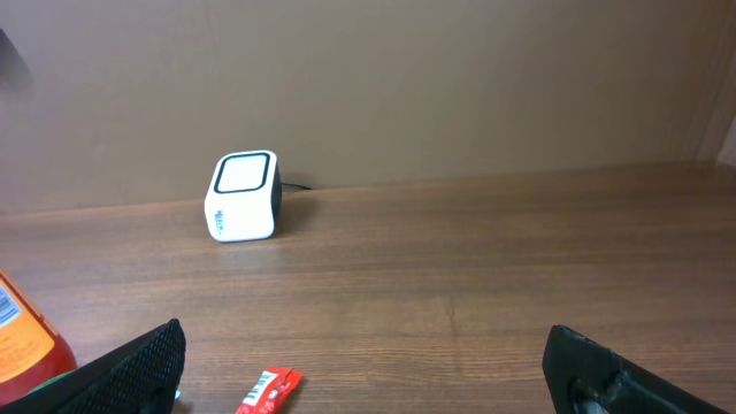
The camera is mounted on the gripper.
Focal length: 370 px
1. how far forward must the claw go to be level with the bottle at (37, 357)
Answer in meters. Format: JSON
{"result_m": 0.13}
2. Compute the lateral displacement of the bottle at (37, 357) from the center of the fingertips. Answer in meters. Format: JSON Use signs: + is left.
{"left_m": 0.24}
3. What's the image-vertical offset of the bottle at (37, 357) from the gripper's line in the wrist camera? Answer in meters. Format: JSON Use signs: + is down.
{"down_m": 0.14}
